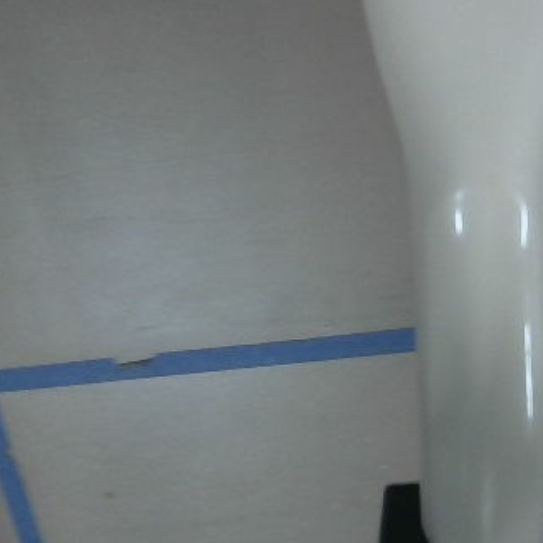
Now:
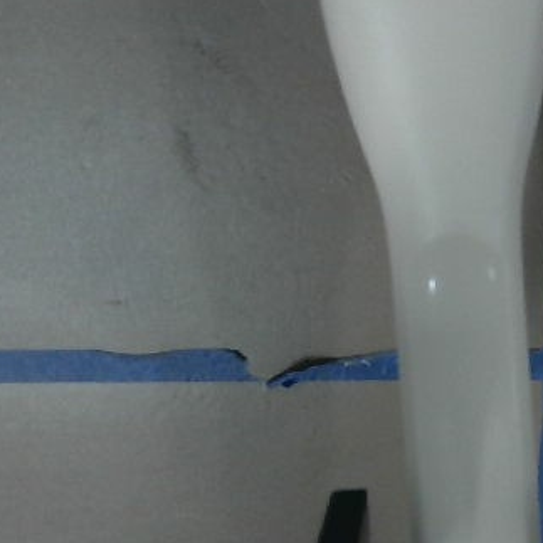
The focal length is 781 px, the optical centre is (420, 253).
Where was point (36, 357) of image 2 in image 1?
out of view
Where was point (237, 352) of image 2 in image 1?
out of view
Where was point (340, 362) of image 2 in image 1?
out of view
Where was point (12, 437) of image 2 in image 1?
out of view
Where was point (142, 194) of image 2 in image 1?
out of view
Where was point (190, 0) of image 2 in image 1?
out of view
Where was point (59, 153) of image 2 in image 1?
out of view
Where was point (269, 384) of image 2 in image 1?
out of view
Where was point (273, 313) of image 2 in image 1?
out of view
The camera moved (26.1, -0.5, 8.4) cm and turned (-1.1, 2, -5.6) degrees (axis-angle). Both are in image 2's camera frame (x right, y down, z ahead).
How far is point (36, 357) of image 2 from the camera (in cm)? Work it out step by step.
Same point in image 1: out of view, so can't triangulate
Depth by eye: about 20.6 cm
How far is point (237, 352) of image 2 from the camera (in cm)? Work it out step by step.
Same point in image 1: out of view, so can't triangulate
Depth by eye: about 20.6 cm
